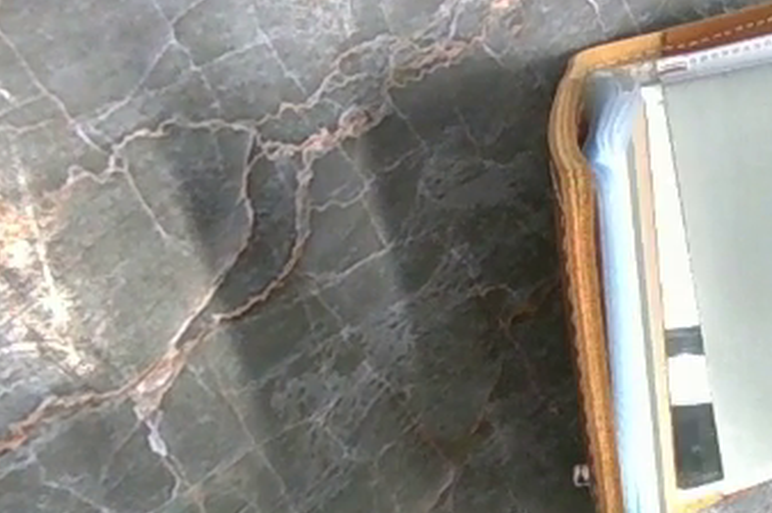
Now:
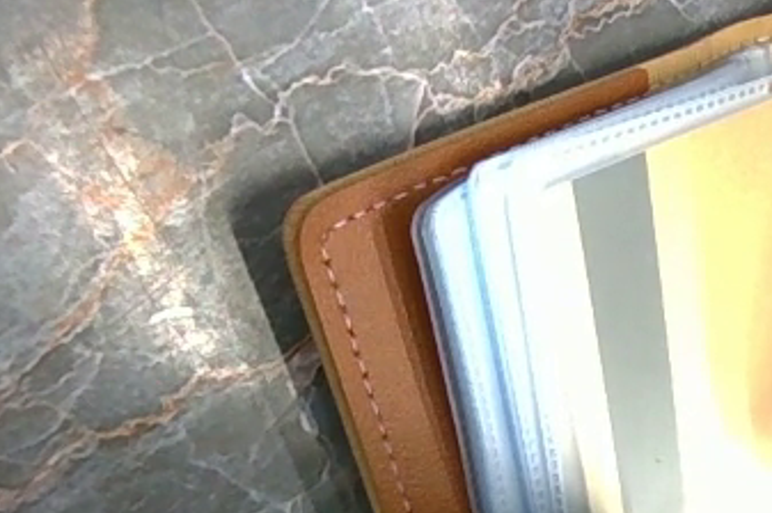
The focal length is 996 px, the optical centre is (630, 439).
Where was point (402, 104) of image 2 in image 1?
[232, 152]
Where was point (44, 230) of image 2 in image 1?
out of view
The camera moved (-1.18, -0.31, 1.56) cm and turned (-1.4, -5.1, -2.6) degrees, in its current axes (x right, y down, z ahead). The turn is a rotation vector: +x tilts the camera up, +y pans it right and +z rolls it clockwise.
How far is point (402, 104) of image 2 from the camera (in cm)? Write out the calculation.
Same point in image 1: (232, 152)
Lens distortion: small
Without the rotation = (232, 152) rotated by (1.4, 5.1, 2.6) degrees = (342, 119)
Disparity in x = 342 - 402 = -60 px
Pixels from centre = 342 - 630 = -288 px
Depth = (focal length × move right - pixels from centre × move ahead) / disparity = (996 × (-1.18) - (-288) × 1.56) / (-60) = (-1175.28 - (-449.28)) / (-60) = -726 / (-60) = 12.1 cm
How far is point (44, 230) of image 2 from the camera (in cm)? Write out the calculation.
Same point in image 1: out of view, so can't triangulate
Estimated depth ≈ 9.8 cm
